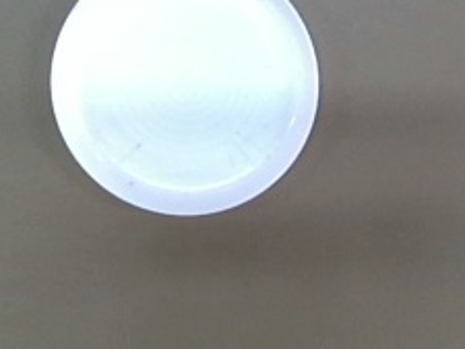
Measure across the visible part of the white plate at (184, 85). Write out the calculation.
Physical size ≈ 18.4 cm
Edge pixels: (52, 82), (317, 82)
Size in the image = 317 − 52 = 265 px
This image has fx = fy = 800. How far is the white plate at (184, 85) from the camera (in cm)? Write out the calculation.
Depth = focal length × physical size / size in the image = 800 × 18.4 / 265 = 55.5 cm
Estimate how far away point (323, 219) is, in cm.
58.9
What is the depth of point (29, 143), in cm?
57.5
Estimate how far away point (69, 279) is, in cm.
59.1
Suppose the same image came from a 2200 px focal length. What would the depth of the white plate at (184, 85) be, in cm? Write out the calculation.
Depth = focal length × physical size / size in the image = 2200 × 18.4 / 265 = 152.8 cm
